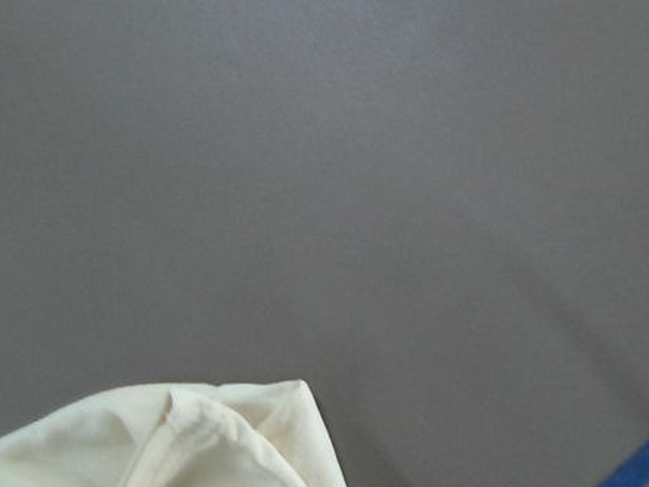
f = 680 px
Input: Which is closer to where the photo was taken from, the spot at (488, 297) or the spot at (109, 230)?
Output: spot at (488, 297)
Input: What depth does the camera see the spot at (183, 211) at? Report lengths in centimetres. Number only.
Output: 26.6
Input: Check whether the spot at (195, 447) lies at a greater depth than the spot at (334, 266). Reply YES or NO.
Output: NO
